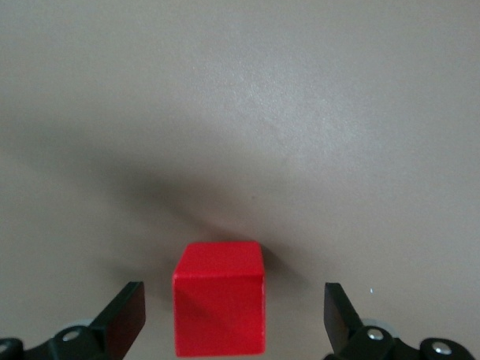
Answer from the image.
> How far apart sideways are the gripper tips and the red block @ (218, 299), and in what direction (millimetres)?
About 7 millimetres to the left.
